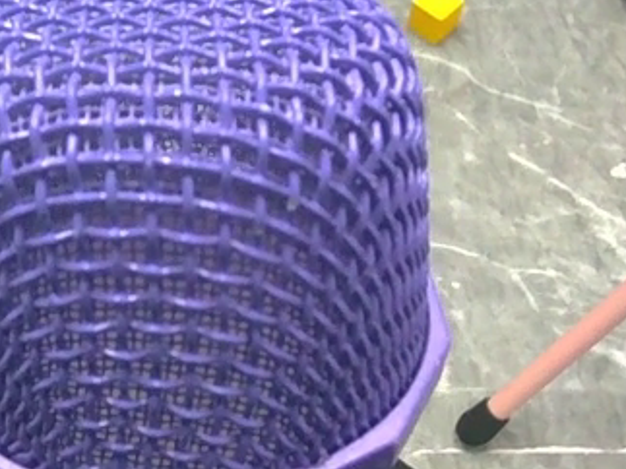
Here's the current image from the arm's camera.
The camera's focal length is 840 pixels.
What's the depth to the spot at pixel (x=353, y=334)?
0.067 m
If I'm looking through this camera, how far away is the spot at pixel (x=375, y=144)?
0.063 m
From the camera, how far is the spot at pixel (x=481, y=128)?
0.567 m
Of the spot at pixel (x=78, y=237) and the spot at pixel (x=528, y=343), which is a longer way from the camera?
The spot at pixel (x=528, y=343)
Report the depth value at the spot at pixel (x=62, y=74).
0.060 m
